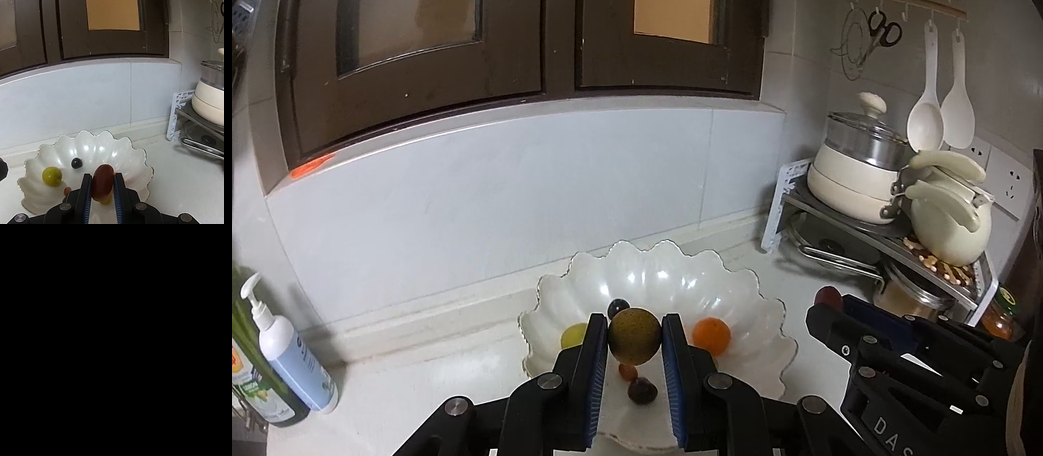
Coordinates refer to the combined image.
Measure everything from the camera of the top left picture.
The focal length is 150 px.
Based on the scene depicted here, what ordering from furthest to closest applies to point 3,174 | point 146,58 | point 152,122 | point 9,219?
point 152,122
point 146,58
point 9,219
point 3,174

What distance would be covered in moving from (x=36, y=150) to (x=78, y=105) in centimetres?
17.6

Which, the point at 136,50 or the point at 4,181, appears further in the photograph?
the point at 136,50

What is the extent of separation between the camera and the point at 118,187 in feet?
0.31

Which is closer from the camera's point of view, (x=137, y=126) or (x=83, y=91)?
(x=83, y=91)

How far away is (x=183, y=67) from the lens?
1.475 ft

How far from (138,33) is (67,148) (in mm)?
408

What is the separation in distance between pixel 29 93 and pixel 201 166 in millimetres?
508

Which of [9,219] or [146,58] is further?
[146,58]

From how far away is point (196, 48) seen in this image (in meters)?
0.43

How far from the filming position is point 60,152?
0.37m

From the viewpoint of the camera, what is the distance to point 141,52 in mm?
457

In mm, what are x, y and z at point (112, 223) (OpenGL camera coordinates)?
(4, -175, -190)

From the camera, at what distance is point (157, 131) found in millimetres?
499

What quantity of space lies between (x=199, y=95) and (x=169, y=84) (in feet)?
0.42

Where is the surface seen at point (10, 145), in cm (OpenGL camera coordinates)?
(-29.7, -8.6, -35.9)

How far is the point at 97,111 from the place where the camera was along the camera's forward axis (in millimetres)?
416

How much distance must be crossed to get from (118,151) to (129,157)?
0.04 metres

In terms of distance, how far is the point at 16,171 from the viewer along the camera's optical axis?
1.161 ft

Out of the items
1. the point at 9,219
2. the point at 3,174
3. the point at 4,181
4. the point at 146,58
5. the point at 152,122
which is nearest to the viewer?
the point at 3,174

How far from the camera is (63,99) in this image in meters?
0.37

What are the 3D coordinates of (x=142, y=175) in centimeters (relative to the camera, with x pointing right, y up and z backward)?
(6.5, -12.9, -28.4)

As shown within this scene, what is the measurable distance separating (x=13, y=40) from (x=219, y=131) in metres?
0.58
